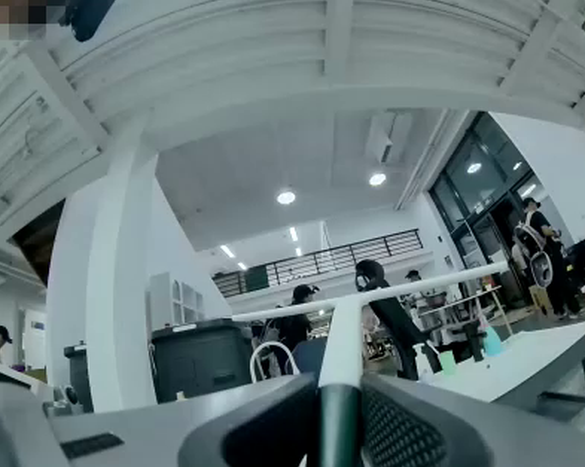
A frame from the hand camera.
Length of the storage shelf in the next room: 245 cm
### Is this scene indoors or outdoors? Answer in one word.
Indoors

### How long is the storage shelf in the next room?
The storage shelf in the next room is 245 cm long.

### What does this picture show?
It shows a spacious white room with an upper railing, a few people in dark clothes, a dark bin and some bottles on a white surface, with parts of the gripper at the bottom.

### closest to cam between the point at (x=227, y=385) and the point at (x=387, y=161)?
the point at (x=227, y=385)

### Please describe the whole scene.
This is a wide, distorted view of a large indoor space with a white ceiling, bright lights and an upper level with a dark railing. Several people in dark clothes and caps are around the room, one of them standing near tall glass windows on the right. A dark bin stands beside a white column on the left, and a few bottles sit on a white surface on the right.

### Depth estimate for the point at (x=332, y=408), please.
about 0.08 m

